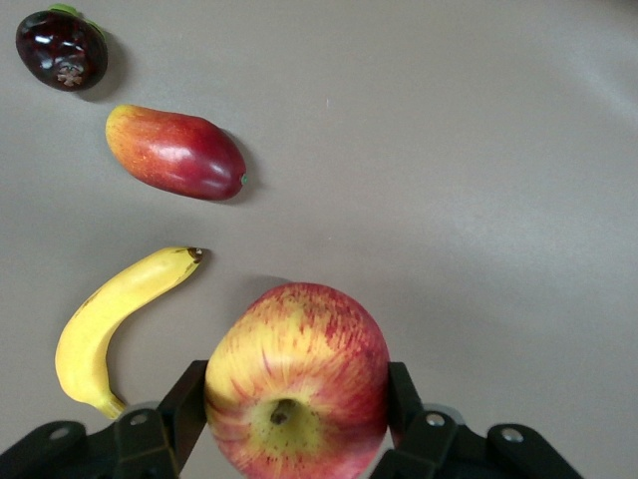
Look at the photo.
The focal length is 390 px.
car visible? No.
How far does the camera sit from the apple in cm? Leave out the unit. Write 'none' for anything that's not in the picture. 12
